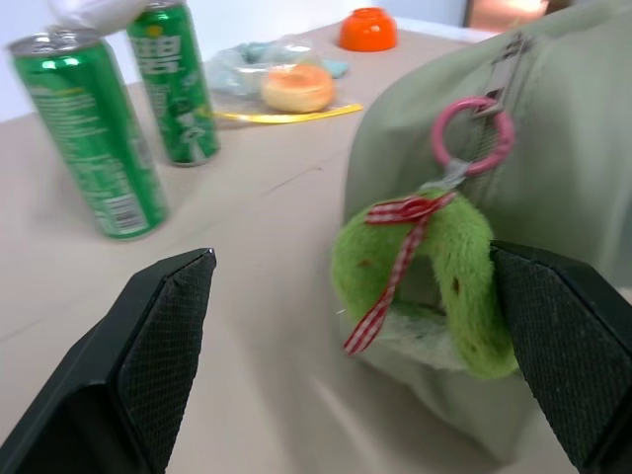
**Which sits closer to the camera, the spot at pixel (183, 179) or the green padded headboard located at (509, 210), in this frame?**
I don't see any green padded headboard in this image.

**what depth is the spot at pixel (366, 424) at
Use mm. A rough figure will do.**
It's 191mm away.

**What's the depth of the spot at pixel (147, 348) in this frame? Use mm. A rough figure will do.**
Roughly 64mm from the viewpoint.

